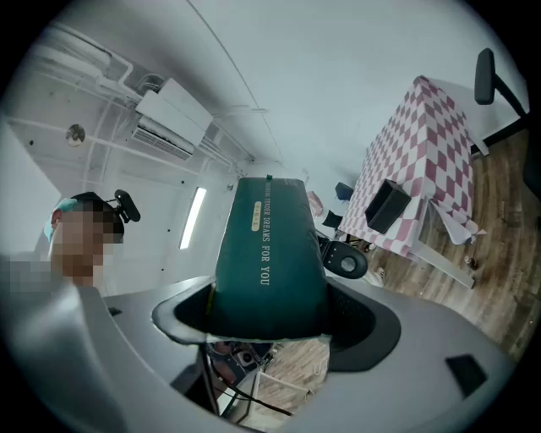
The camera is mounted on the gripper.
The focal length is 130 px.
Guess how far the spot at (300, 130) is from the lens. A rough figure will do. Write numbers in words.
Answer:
one hundred forty-seven centimetres
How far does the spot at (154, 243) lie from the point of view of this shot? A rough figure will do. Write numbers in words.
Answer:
two hundred one centimetres
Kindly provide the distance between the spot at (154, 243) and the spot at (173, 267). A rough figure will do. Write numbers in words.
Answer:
ninety centimetres
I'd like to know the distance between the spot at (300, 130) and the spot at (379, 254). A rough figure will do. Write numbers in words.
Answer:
one hundred ninety-three centimetres
